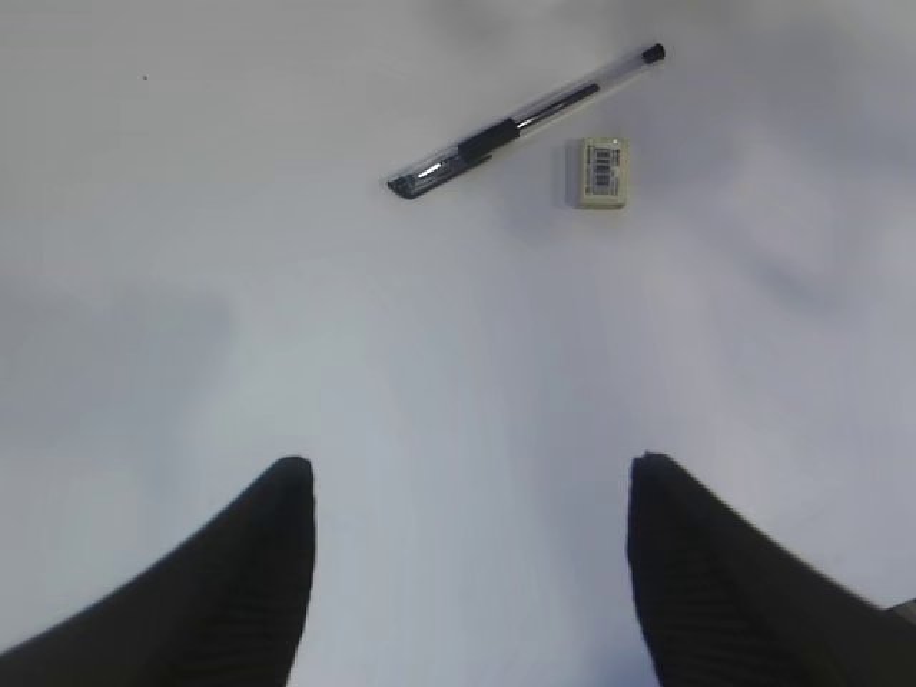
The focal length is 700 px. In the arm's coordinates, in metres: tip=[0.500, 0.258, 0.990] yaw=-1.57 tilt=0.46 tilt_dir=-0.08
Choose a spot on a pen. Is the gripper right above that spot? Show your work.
Pen: pixel (463, 156)
Where the gripper would land: (445, 426)
Gap right in the picture ≈ 0.006 m
Gap up in the picture ≈ 0.130 m
Picture right, in the arm's axes = (cos(yaw), sin(yaw)) = (cos(-1.57), sin(-1.57)) = (0.001, -1.000)
Picture up, in the arm's axes = (-sin(yaw), cos(yaw)) = (1.000, 0.001)
Move = gap right · picture right + gap up · picture up = 0.006 · (0.001, -1.000) + 0.130 · (1.000, 0.001) = (0.130, -0.006) m
Target = tip + move = (0.500, 0.258) + (0.130, -0.006) = (0.630, 0.252) m
Distance to move = √(0.130² + (-0.006)²) = 0.130 m
Lined up (within 0.02 m)? 0.130 ≥ 0.02, so no
